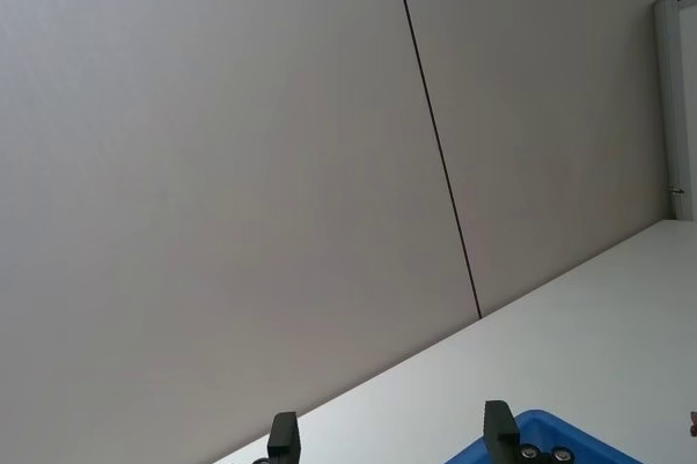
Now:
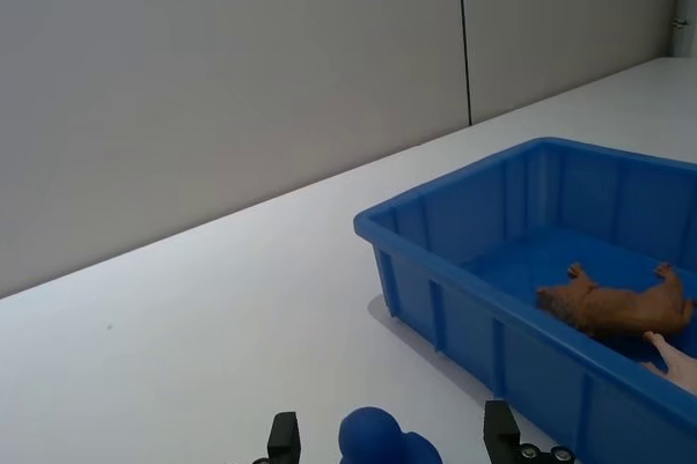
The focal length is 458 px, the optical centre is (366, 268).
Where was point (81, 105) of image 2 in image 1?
[106, 377]
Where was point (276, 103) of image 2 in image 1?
[285, 337]
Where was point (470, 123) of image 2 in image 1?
[480, 315]
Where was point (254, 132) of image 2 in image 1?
[266, 366]
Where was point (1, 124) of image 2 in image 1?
[36, 407]
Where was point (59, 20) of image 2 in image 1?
[91, 310]
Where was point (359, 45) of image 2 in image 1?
[361, 271]
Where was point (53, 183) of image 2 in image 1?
[79, 449]
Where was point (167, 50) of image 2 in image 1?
[183, 314]
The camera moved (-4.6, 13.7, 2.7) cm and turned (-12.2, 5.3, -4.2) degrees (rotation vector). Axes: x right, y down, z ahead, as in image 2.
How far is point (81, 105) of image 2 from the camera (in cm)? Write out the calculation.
Match in image 1: (106, 377)
Lens distortion: small
With the camera's turn undone = (106, 377) rotated by (12.2, -5.3, 4.2) degrees = (50, 260)
Shift in y = 260 - 105 = 155 px
Pixels from centre = 260 - 268 = -8 px
Depth = (focal length · move down - pixels from centre · move ahead) / shift = (458 · 13.7 - (-8) · 2.7) / 155 = (6274.6 - (-21.6)) / 155 = 6296.2 / 155 = 40.6 cm
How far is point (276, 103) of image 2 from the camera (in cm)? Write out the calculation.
Match in image 1: (285, 337)
Lens distortion: small
With the camera's turn undone = (285, 337) rotated by (12.2, -5.3, 4.2) degrees = (240, 232)
Shift in y = 232 - 103 = 129 px
Pixels from centre = 232 - 268 = -36 px
Depth = (focal length · move down - pixels from centre · move ahead) / shift = (458 · 13.7 - (-36) · 2.7) / 129 = (6274.6 - (-97.2)) / 129 = 6371.8 / 129 = 49.4 cm
